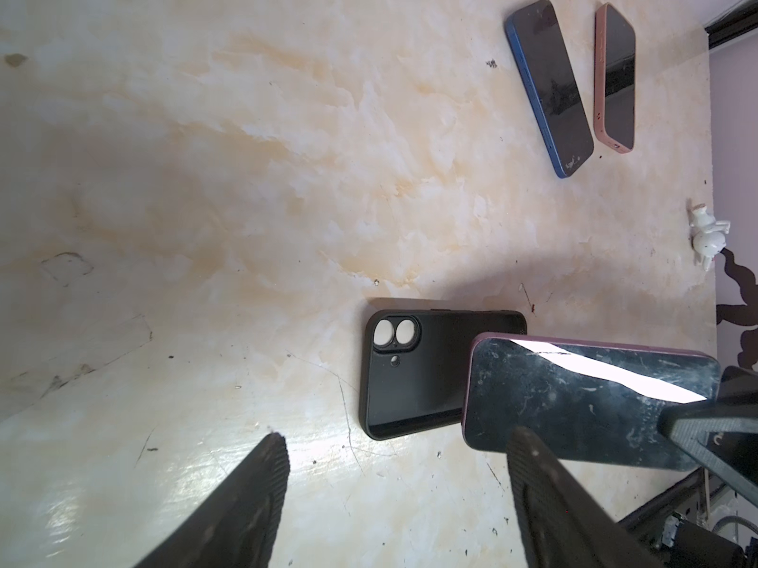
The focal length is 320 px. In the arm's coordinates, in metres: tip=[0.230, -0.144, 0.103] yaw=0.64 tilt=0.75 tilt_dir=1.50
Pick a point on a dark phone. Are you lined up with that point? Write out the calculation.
Dark phone: at (594, 420)
Spot straight below the gripper: (302, 382)
Gap right in the picture ≈ 0.154 m
Gap up in the picture ≈ -0.026 m
Picture right, in the arm's axes = (cos(yaw), sin(yaw)) = (cos(0.64), sin(0.64)) = (0.802, 0.597)
Picture up, in the arm's axes = (-sin(yaw), cos(yaw)) = (-0.597, 0.802)
Move = gap right × picture right + gap up × picture up = 0.154 × (0.802, 0.597) + (-0.026) × (-0.597, 0.802) = (0.139, 0.071) m
Goal = tip + move = (0.230, -0.144) + (0.139, 0.071) = (0.369, -0.073) m
Length of the move = √(0.139² + 0.071²) = 0.156 m
Lined up (within 0.02 m)? 0.156 ≥ 0.02, so no
